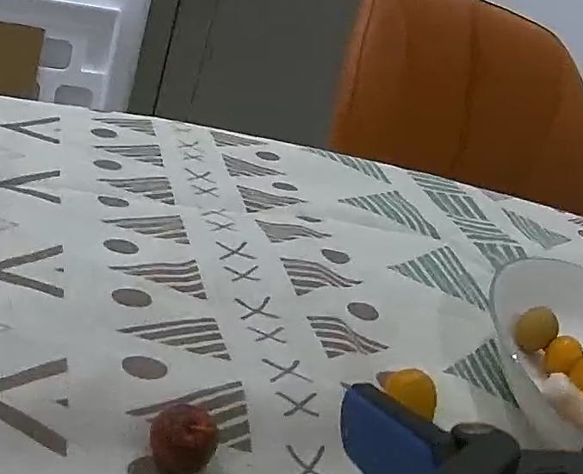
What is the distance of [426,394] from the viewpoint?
27.9 cm

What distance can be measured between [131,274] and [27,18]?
55.81 inches

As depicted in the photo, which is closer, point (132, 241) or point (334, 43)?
point (132, 241)

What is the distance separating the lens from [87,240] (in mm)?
317

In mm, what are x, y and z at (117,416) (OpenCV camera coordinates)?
(-63, 67, 226)

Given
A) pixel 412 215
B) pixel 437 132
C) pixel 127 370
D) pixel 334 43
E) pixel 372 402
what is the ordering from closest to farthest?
1. pixel 372 402
2. pixel 127 370
3. pixel 412 215
4. pixel 437 132
5. pixel 334 43

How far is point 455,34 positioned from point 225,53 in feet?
3.229

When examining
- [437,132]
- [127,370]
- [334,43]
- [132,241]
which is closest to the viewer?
[127,370]

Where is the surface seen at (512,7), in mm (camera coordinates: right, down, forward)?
(626, -605, 1592)

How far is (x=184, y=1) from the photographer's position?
5.173 feet

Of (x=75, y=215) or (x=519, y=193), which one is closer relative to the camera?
(x=75, y=215)

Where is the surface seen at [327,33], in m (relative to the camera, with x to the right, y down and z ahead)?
(0.115, -0.557, 1.713)

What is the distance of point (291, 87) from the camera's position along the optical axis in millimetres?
1768

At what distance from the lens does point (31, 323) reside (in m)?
0.250

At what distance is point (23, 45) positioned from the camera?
1475 millimetres

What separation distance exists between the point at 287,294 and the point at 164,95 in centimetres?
146.5

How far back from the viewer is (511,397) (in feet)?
1.058

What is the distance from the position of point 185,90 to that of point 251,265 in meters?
1.442

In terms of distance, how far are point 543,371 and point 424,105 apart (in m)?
0.495

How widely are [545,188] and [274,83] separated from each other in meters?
1.025

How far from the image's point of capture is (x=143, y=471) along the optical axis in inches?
8.39

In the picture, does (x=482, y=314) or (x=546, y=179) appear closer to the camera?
(x=482, y=314)

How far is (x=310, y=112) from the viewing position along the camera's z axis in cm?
181.7
